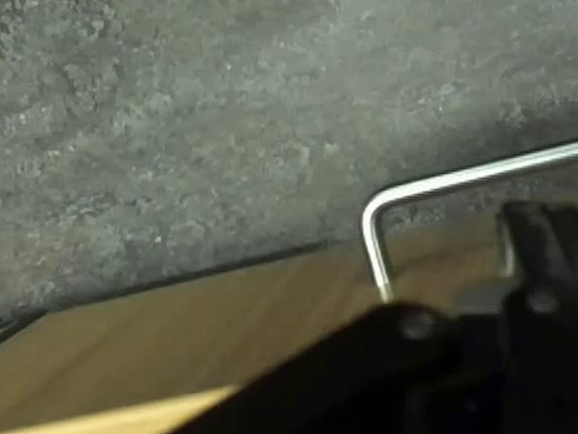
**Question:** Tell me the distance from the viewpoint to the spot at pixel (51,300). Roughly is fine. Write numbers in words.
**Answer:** One hundred twenty-four centimetres.

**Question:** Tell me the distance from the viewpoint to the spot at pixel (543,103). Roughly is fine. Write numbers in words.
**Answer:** One hundred one centimetres.

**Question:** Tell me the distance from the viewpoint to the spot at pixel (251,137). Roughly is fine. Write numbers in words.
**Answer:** One hundred twelve centimetres.

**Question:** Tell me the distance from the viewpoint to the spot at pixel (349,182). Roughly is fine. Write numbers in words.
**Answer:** One hundred ten centimetres.

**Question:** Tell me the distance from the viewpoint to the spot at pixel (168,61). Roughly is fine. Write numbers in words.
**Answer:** One hundred thirteen centimetres.

